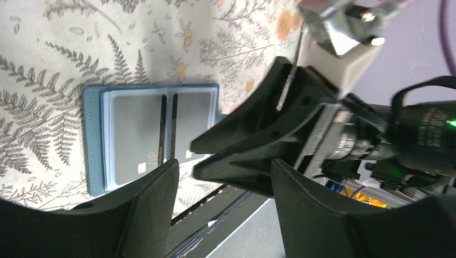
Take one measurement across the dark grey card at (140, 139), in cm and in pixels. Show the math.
True size ≈ 4.5 cm
Opposite edges: (114, 139), (159, 139)
Size in the image = 159 − 114 = 45 px
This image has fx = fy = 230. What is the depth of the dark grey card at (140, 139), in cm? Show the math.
Depth = focal length × true size / size in the image = 230 × 4.5 / 45 = 23.0 cm
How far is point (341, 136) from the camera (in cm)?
18.6
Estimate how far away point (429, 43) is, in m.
0.58
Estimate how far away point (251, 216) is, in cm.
49.0
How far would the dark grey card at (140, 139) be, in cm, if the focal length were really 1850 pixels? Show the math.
Depth = focal length × true size / size in the image = 1850 × 4.5 / 45 = 185.0 cm
